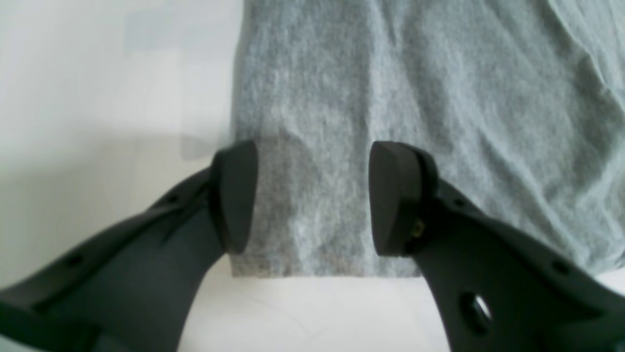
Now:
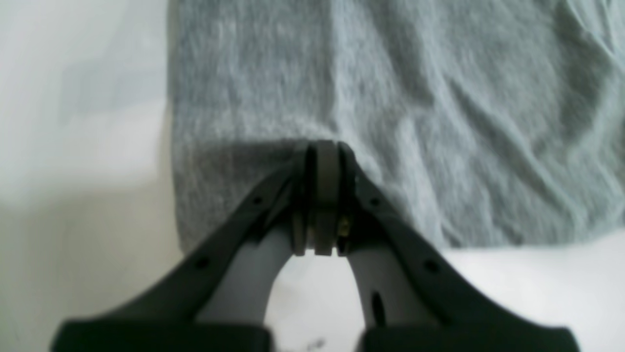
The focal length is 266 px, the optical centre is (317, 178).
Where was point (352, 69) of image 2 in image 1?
[384, 117]
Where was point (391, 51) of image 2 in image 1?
[420, 100]
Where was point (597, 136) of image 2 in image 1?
[608, 186]
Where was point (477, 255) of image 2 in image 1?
hidden
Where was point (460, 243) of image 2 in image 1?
hidden
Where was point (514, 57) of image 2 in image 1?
[533, 109]
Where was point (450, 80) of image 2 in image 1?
[476, 127]
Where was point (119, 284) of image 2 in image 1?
hidden
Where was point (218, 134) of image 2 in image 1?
[270, 166]
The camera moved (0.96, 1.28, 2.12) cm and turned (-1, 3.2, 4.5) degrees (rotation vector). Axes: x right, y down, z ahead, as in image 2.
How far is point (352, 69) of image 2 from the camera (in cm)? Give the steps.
In image 1: (384, 117)
Lens distortion: small
Corrected for the turn = (384, 117) rotated by (1, -3.2, -4.5) degrees = (364, 108)
Parallax in y = 108 - 69 = 39 px
Pixels from centre = 108 - 178 = -70 px
Depth = (focal length * move down - pixels from centre * move ahead) / parallax = (266 * 1.28 - (-70) * 2.12) / 39 = (340.48 - (-148.4)) / 39 = 488.88 / 39 = 12.5 cm
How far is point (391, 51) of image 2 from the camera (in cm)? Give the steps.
In image 1: (420, 100)
Lens distortion: small
Corrected for the turn = (420, 100) rotated by (1, -3.2, -4.5) degrees = (397, 89)
Parallax in y = 89 - 51 = 38 px
Pixels from centre = 89 - 178 = -89 px
Depth = (focal length * move down - pixels from centre * move ahead) / parallax = (266 * 1.28 - (-89) * 2.12) / 38 = (340.48 - (-188.68)) / 38 = 529.16 / 38 = 13.9 cm
